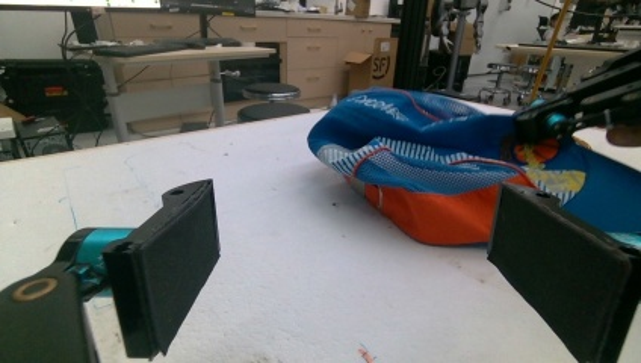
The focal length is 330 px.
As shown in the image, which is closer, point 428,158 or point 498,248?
point 498,248

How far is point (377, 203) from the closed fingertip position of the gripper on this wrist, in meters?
0.15

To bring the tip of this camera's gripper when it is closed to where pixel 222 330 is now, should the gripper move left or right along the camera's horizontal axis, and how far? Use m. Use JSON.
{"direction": "left", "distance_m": 0.057}

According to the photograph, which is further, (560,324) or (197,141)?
(197,141)

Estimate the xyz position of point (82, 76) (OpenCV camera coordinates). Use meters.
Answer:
(-1.606, -0.710, 2.192)

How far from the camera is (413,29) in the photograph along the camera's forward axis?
1420 millimetres

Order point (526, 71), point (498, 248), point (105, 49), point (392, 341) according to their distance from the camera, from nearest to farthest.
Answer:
point (498, 248) → point (392, 341) → point (105, 49) → point (526, 71)

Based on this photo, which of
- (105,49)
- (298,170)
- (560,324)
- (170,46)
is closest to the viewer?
(560,324)

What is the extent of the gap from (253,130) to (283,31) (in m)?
2.63

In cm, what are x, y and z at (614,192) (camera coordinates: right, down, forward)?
(21.1, 0.8, 23.4)

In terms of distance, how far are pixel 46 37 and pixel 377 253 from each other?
9.963 ft

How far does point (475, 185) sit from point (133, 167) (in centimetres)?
30.9

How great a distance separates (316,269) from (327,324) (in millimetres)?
41

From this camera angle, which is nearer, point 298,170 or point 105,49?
point 298,170

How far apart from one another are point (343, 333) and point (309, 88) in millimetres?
3118

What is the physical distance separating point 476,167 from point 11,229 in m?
0.33

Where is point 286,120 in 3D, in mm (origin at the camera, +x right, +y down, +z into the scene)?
(-51, -92, 493)

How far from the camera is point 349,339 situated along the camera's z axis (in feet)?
0.51

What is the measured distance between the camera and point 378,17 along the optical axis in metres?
3.38

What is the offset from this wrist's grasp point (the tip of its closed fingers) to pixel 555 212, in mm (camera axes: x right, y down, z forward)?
(42, -1, -42)

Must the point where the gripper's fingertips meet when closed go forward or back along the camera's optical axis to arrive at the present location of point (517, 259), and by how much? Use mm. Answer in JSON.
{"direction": "back", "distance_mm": 29}

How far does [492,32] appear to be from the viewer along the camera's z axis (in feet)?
14.68

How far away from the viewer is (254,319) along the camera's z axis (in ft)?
0.54

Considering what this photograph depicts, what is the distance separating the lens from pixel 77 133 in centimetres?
226.5

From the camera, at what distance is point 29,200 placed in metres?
0.26

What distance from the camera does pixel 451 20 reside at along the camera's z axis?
3.51 m

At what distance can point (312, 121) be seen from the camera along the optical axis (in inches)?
19.21
